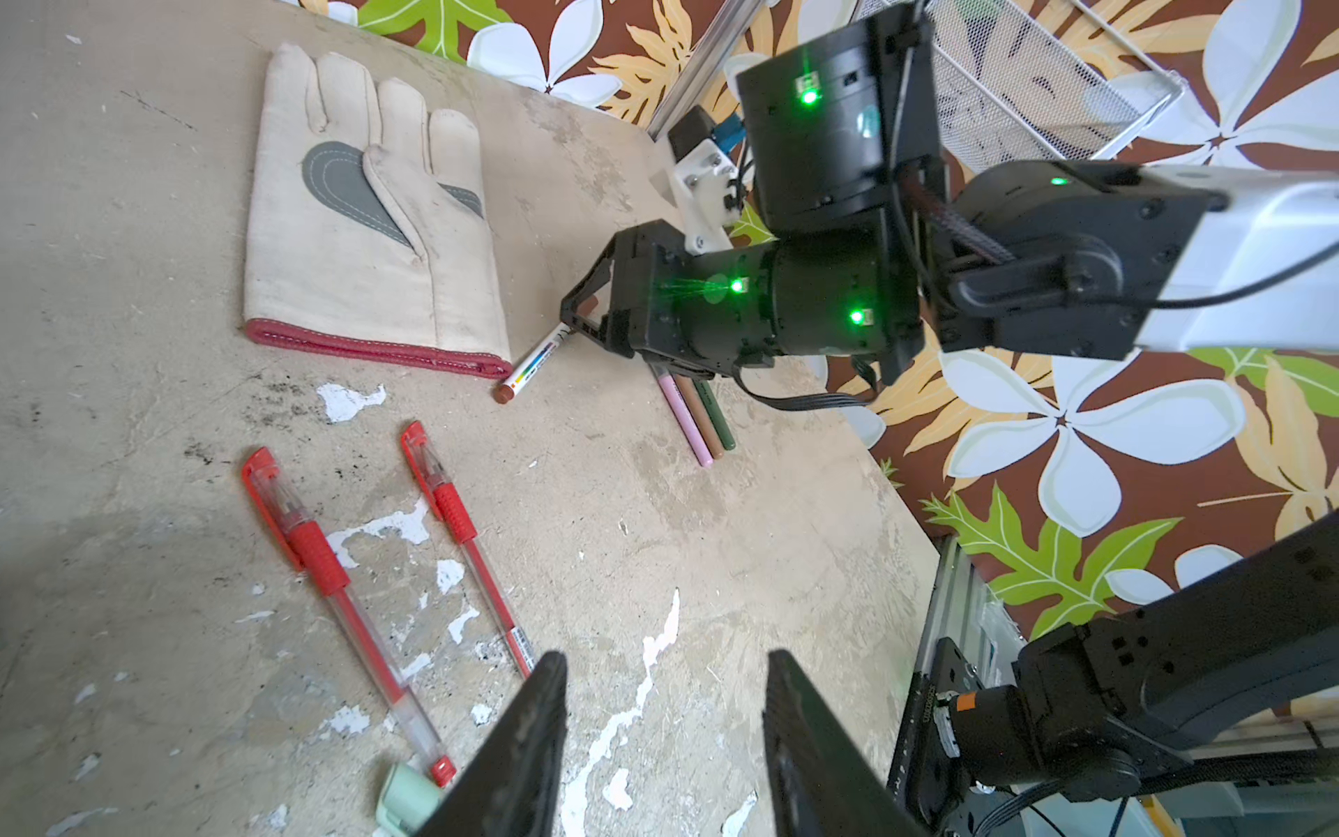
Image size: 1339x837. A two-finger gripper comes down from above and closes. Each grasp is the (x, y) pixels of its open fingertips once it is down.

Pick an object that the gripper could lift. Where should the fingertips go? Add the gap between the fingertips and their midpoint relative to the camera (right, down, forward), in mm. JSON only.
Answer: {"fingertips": [[396, 554], [501, 502]], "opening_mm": 57, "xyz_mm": [-107, 52, 236]}

